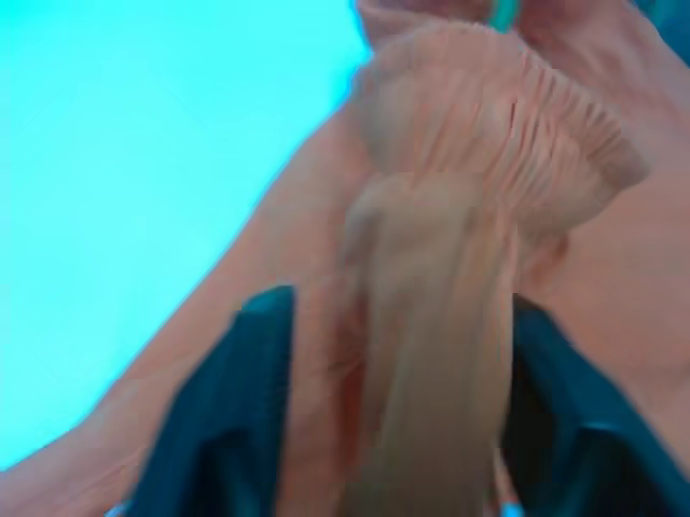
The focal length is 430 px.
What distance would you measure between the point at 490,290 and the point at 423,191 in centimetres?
2.3

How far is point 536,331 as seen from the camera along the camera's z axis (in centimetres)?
7.2

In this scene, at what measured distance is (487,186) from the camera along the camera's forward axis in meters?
0.087

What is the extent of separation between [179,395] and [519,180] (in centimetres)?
7.7

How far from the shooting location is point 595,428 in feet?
0.201

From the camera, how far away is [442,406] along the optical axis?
67 mm

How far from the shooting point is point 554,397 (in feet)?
0.211

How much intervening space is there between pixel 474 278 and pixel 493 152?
0.099 feet

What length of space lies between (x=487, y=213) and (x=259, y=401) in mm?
52

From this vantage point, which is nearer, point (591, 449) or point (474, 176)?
point (591, 449)

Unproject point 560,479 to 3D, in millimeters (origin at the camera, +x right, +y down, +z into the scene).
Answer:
(32, 33, 63)

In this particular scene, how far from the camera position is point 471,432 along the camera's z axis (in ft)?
0.218

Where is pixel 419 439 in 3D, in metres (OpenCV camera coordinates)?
(0.011, 0.028, 0.066)

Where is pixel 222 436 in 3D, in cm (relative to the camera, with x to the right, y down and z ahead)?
(-1.8, 2.6, 6.2)

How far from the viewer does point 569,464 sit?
0.063m

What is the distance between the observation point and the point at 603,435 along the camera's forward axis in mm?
61

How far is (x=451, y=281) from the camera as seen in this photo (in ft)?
0.240
